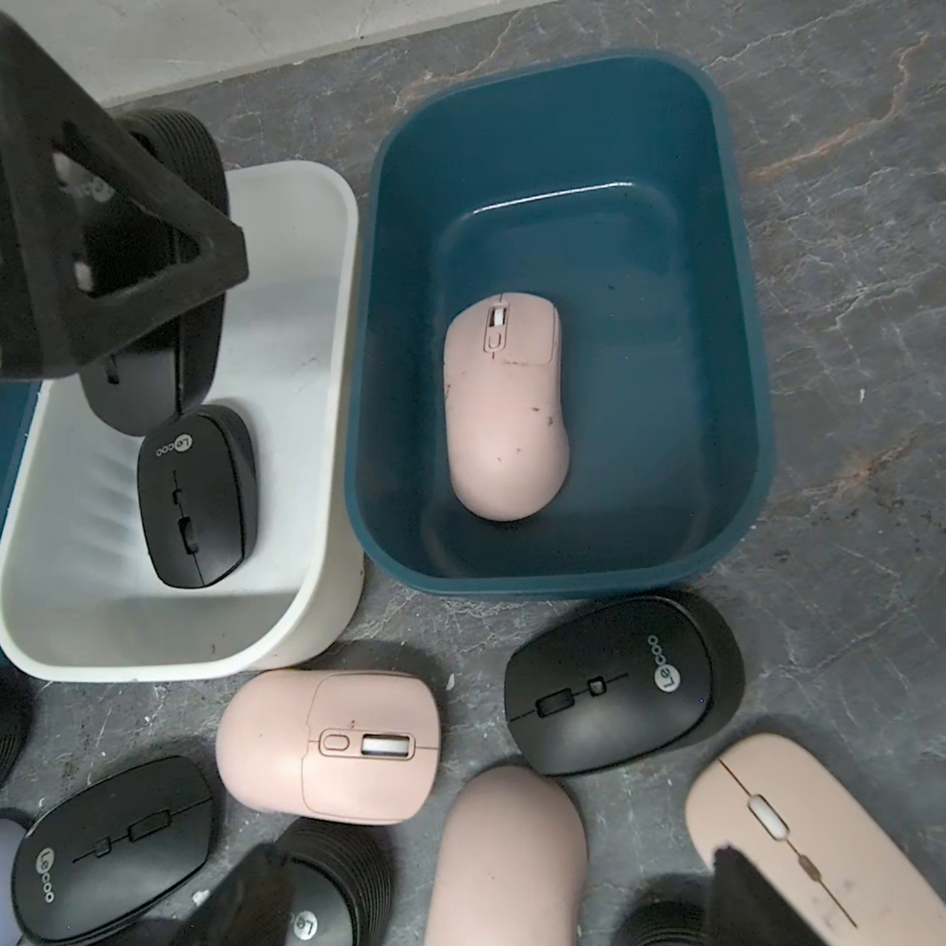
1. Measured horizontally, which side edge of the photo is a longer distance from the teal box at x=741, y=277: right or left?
Left.
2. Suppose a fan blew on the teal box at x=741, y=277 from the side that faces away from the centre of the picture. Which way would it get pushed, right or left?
Left.
